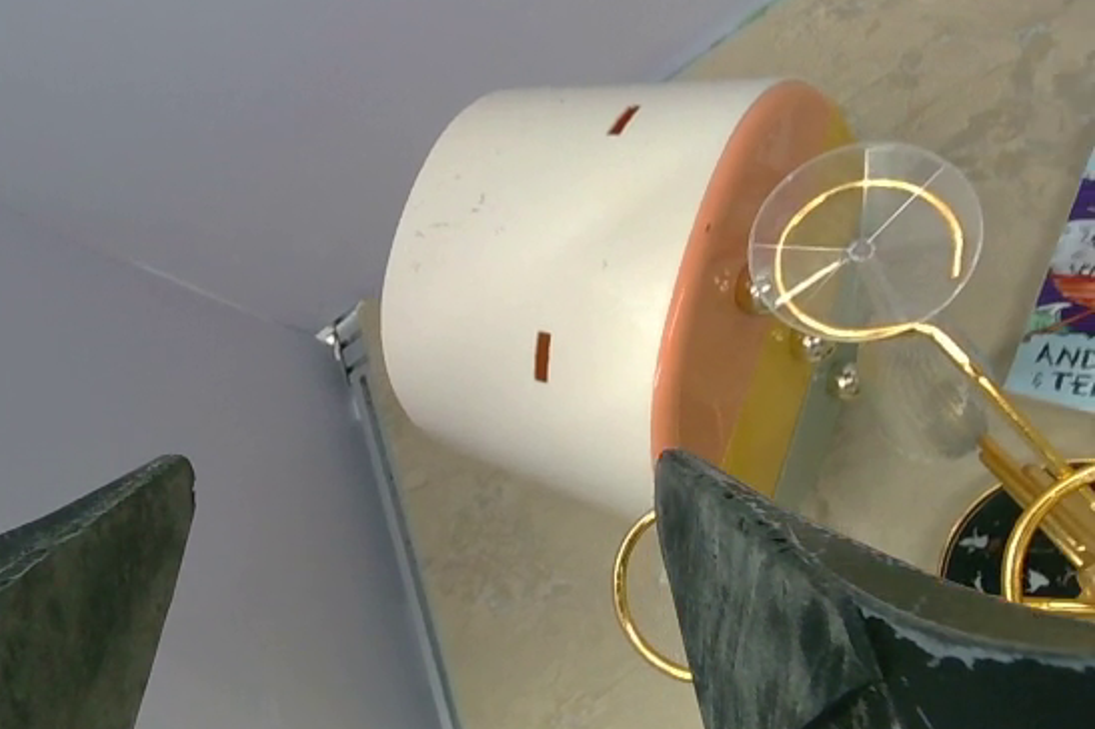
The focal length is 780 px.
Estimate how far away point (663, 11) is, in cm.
60.5
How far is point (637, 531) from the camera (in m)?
0.233
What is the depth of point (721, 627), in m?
0.112
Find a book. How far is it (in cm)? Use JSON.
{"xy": [1051, 369], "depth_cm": 41.6}
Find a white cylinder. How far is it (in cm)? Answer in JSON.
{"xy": [571, 241], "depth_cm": 33.6}
